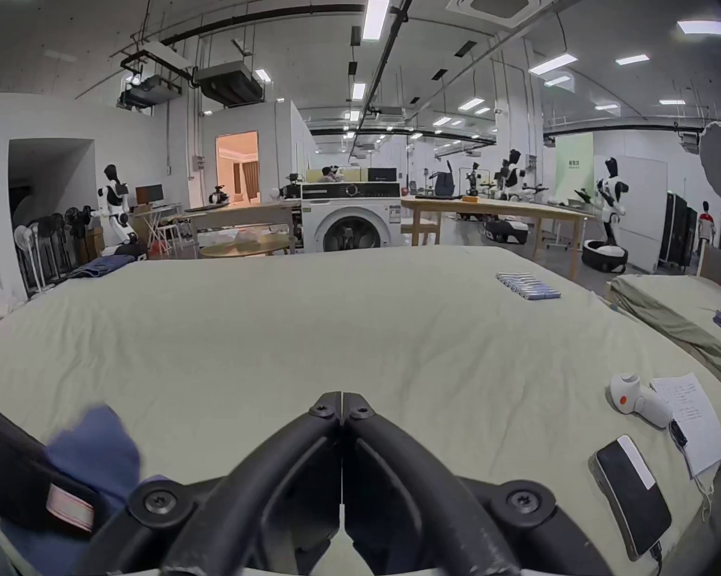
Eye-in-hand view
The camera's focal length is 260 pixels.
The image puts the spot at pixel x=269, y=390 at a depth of 0.33 m.
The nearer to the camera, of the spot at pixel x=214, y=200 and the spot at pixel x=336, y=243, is the spot at pixel x=336, y=243.
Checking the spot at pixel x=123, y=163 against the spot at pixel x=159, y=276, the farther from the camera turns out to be the spot at pixel x=123, y=163.
